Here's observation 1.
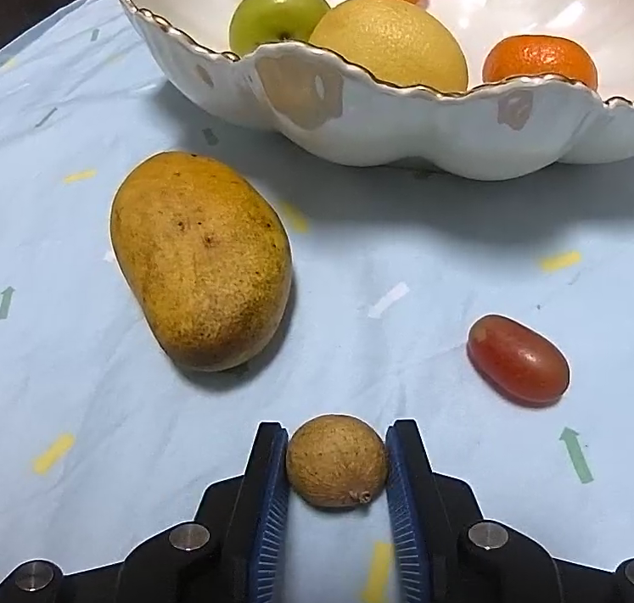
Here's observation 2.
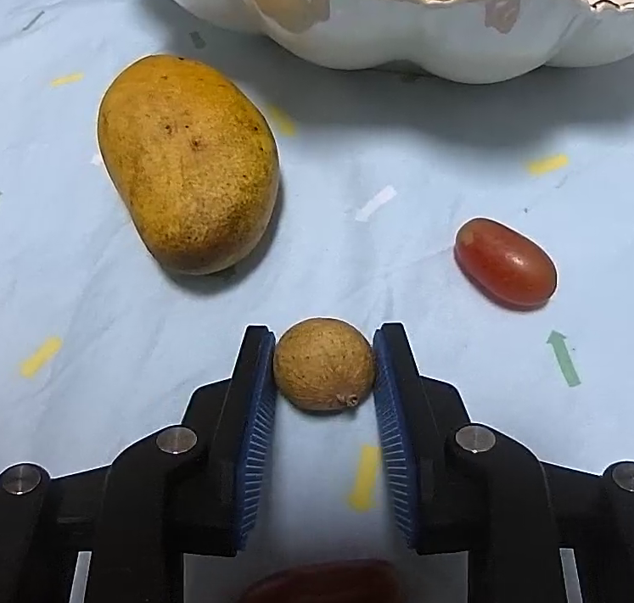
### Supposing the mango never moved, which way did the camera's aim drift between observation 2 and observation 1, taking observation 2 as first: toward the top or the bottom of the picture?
The top

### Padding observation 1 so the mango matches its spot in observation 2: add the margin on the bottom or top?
Bottom

